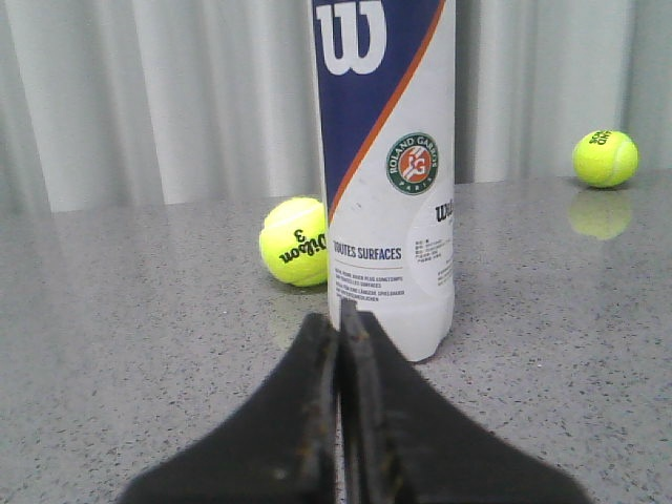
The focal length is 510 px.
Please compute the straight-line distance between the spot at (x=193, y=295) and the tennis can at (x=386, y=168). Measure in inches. 8.5 inches
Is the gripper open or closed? It looks closed.
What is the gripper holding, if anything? The gripper does not appear to be holding anything.
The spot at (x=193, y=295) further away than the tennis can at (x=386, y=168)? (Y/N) Y
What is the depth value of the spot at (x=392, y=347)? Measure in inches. 3.9 inches
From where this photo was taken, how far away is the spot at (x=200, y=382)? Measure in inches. 11.4 inches
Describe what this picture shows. A Wilson Roland Garros tennis ball can stands on a speckled grey surface with two yellow tennis balls nearby, a pale ridged backdrop behind, and a dark gripper in the foreground.
